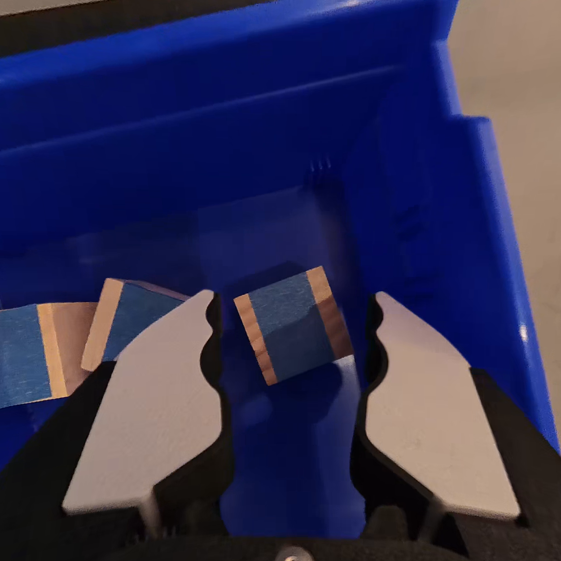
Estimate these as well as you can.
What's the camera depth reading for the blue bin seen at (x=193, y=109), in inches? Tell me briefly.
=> About 5 in.
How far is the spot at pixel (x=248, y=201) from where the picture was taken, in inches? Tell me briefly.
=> Approximately 7 in.
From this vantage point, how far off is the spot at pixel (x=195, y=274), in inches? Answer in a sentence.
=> I'd say 7 in.
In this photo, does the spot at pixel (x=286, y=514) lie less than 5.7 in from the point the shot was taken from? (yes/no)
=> no
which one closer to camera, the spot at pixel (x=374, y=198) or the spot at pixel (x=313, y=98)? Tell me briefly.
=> Closer: the spot at pixel (x=313, y=98)
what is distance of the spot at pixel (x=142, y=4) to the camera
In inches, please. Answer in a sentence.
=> It's roughly 8 in from the lens.
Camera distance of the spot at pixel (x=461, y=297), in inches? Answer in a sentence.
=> The camera is 4 in from the spot at pixel (x=461, y=297).
